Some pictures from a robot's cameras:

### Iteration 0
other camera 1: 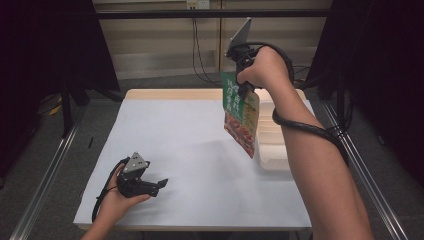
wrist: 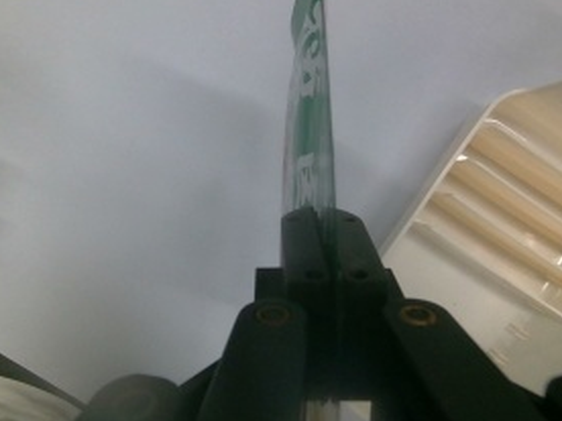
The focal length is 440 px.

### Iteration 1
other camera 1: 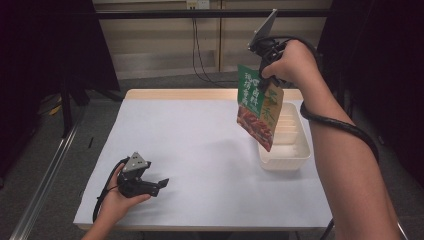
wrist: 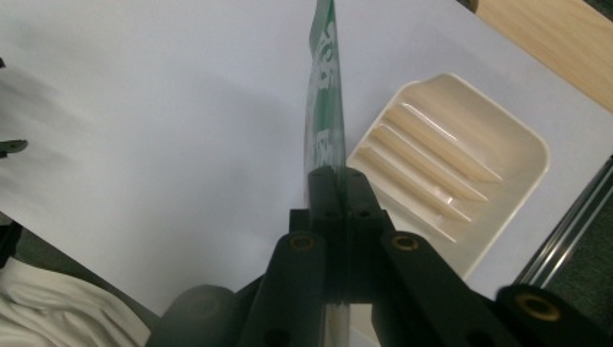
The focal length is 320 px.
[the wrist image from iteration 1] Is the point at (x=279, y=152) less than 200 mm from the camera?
no
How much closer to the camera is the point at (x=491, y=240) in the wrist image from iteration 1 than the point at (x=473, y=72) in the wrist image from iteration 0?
52 mm
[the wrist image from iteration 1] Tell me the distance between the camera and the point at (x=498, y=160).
roughly 328 mm
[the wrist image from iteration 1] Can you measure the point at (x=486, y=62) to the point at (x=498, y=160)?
roughly 114 mm
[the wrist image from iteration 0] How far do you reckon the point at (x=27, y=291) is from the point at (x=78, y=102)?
roughly 162 mm
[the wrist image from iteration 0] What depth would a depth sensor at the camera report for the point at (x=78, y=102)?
roughly 341 mm
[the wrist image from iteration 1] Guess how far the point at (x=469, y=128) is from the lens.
roughly 335 mm
